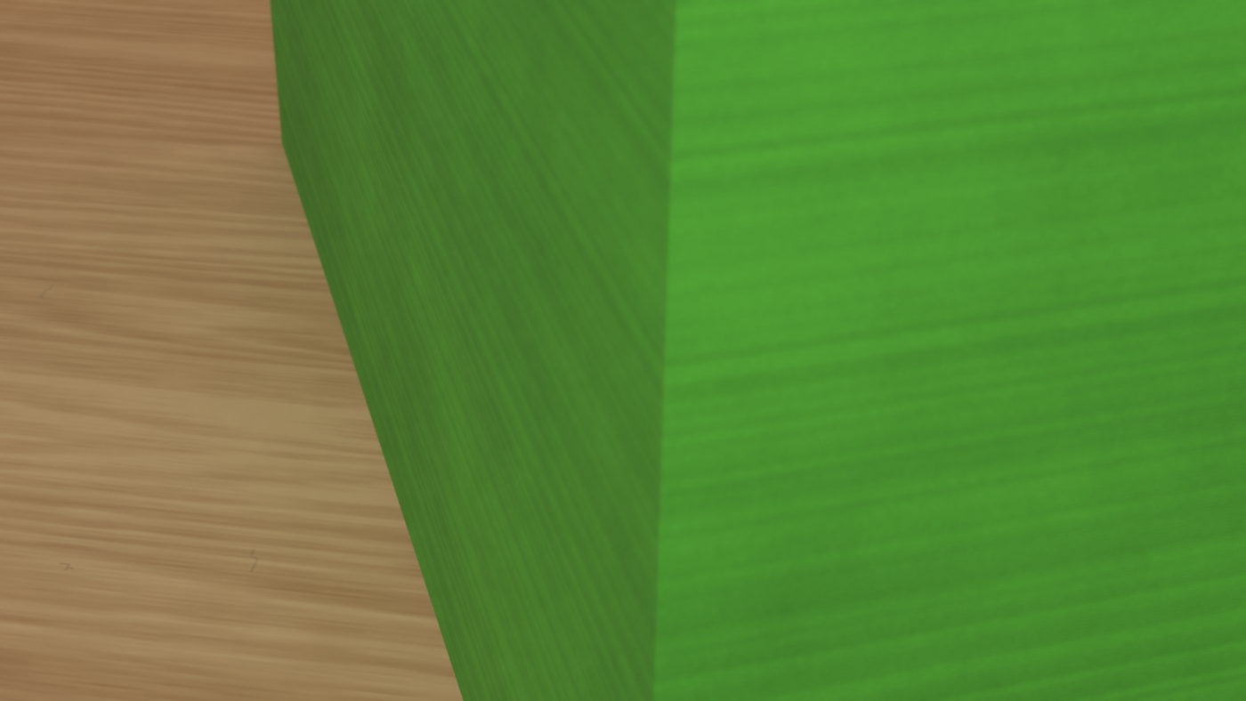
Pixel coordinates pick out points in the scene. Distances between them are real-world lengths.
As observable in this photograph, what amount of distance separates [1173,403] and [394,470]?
0.250 meters

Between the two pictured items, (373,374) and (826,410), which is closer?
(826,410)

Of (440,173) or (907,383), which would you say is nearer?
(907,383)

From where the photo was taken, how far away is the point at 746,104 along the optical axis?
0.652 ft

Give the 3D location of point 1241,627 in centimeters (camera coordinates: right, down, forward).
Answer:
(8.5, 3.8, 26.3)

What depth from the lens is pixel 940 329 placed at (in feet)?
0.726

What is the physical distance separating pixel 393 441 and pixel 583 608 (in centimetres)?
18.5

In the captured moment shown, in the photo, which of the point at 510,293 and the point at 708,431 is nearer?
the point at 708,431

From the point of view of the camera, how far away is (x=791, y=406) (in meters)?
0.221

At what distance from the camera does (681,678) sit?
0.238m

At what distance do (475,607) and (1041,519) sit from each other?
149 millimetres

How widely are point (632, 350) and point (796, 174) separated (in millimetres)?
33

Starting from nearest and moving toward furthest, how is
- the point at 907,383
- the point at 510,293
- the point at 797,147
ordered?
the point at 797,147, the point at 907,383, the point at 510,293

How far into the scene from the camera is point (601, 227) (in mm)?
232

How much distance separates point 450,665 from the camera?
40.6 cm

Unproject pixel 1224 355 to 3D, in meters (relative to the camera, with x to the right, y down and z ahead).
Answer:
(0.074, 0.001, 0.236)

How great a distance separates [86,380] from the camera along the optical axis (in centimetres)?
49.9

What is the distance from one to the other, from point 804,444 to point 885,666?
39 millimetres

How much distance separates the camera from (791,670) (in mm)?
243

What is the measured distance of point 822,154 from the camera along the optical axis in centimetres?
20.5

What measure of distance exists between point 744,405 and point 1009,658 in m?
0.061

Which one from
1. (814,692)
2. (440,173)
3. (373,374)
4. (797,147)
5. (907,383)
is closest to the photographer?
(797,147)

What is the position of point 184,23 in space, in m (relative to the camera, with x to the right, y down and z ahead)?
(-0.161, -0.120, 0.706)
